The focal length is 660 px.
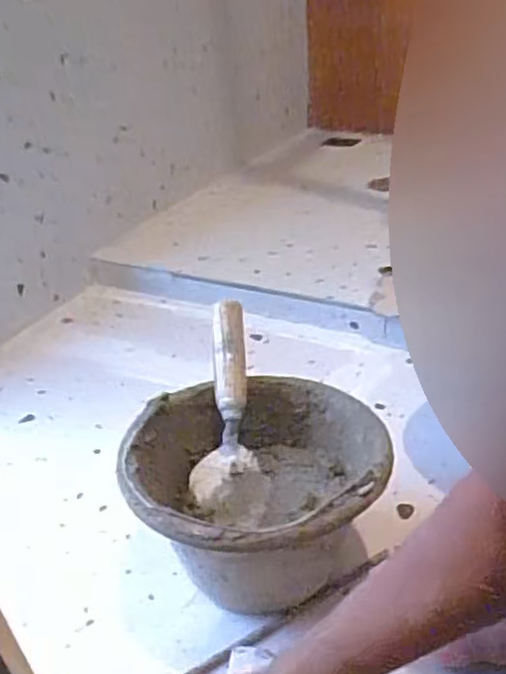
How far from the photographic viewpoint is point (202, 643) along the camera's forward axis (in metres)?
0.594

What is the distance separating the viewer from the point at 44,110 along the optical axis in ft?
3.783

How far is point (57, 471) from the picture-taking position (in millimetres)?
849

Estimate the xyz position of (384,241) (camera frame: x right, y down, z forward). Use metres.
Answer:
(0.247, -0.168, 1.294)

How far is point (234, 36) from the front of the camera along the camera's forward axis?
156.6 cm

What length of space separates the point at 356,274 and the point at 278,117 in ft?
2.596

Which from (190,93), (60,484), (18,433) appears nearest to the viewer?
(60,484)

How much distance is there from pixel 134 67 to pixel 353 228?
55.0 centimetres

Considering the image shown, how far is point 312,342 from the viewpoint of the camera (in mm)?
1091

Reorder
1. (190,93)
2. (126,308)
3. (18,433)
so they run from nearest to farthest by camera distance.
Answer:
(18,433) → (126,308) → (190,93)

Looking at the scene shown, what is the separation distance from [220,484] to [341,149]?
1.335 metres

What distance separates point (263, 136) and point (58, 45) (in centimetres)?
71.4

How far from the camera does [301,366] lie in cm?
102.4

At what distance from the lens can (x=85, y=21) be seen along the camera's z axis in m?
1.295

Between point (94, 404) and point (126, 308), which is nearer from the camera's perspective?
point (94, 404)

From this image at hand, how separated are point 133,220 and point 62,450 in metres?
0.609

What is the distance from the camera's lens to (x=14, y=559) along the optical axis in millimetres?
713

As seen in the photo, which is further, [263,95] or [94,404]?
[263,95]

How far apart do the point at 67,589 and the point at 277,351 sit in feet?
1.715

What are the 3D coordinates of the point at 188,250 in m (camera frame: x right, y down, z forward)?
(-0.119, -0.149, 1.267)

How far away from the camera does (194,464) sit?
0.692 m

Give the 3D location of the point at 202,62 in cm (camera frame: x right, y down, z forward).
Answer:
(-10.7, -56.2, 154.4)

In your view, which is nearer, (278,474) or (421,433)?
(278,474)
